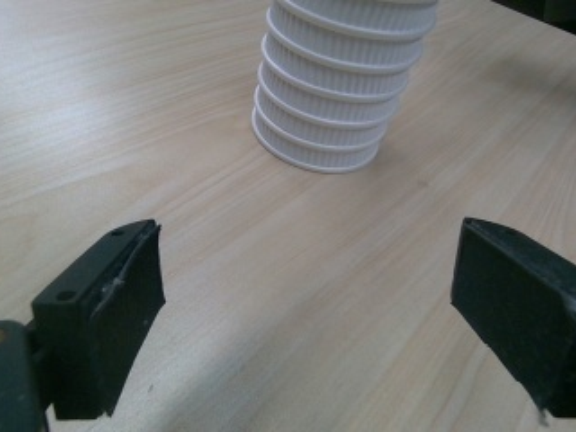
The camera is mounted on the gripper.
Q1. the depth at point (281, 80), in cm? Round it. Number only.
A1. 19

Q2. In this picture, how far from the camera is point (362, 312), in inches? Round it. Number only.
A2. 6

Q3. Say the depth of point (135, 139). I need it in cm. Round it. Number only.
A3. 20

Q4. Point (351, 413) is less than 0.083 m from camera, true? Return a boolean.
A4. false

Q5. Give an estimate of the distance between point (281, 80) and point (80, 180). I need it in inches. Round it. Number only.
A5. 4

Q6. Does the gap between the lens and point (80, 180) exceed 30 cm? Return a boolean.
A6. false

